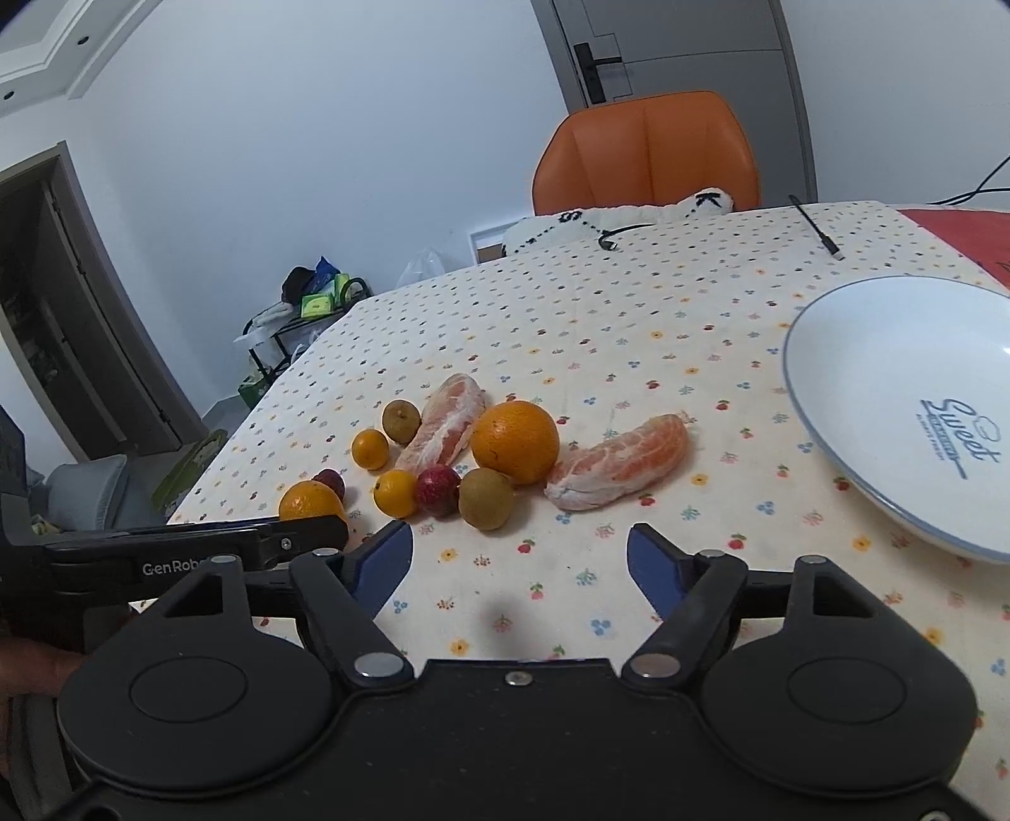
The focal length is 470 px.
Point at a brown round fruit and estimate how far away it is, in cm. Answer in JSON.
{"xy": [487, 497], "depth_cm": 20.6}
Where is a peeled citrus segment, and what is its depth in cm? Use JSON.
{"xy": [622, 461], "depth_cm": 19.7}
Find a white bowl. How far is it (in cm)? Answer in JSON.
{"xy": [884, 354], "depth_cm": 20.2}
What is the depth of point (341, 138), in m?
1.545
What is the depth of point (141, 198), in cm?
169.2
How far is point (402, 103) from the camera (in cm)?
145.0
